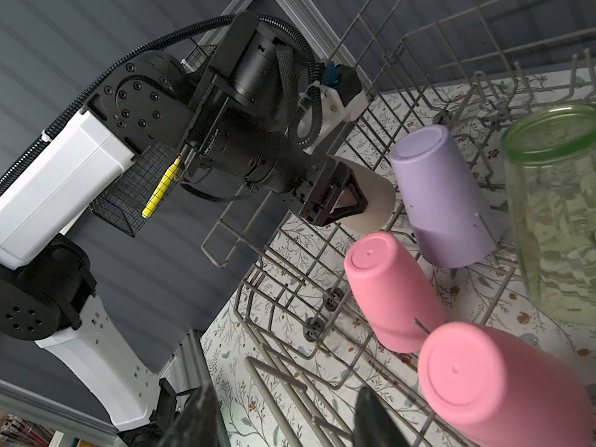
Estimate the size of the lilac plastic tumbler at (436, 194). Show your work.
Real size ≈ 14.0 cm
Edge pixels: (404, 136), (473, 262)
Size in pixels = √((473 − 404)² + (262 − 136)²) = 144 px
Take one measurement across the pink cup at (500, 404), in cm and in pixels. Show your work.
Real size ≈ 6.7 cm
Edge pixels: (479, 444), (532, 346)
Size in pixels = √((532 − 479)² + (444 − 346)²) = 111 px
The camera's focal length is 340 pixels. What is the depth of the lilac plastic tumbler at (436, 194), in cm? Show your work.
Distance from the camera = focal length × real size / size in pixels = 340 × 14.0 / 144 = 33.1 cm
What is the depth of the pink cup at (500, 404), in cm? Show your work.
Distance from the camera = focal length × real size / size in pixels = 340 × 6.7 / 111 = 20.5 cm
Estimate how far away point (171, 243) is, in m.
0.79
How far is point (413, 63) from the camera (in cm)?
72.5
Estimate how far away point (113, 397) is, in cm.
45.0
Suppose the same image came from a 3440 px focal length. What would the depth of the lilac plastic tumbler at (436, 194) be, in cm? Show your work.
Distance from the camera = focal length × real size / size in pixels = 3440 × 14.0 / 144 = 334.4 cm
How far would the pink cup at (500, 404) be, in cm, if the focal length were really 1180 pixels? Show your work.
Distance from the camera = focal length × real size / size in pixels = 1180 × 6.7 / 111 = 71.2 cm
